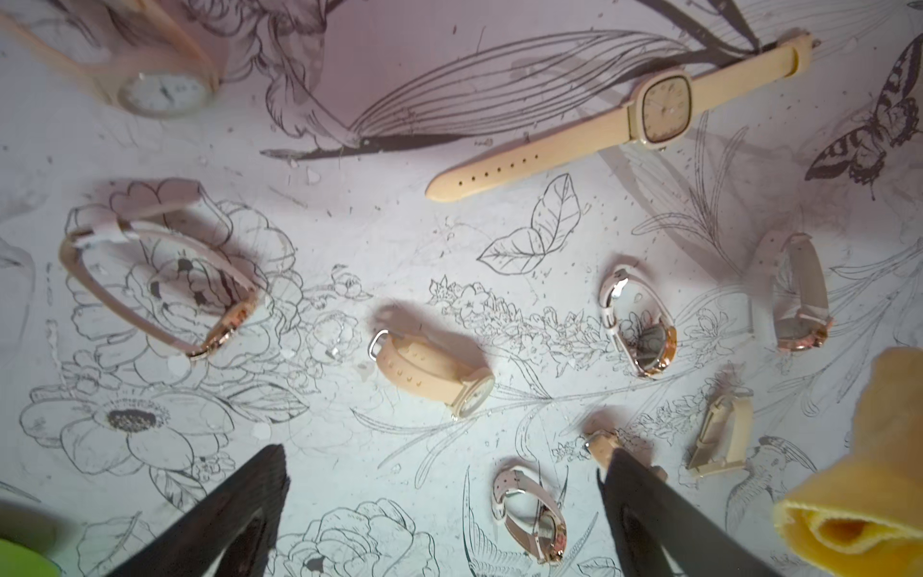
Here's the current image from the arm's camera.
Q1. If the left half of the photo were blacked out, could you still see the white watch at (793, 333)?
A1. yes

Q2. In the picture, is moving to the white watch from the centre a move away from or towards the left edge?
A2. away from

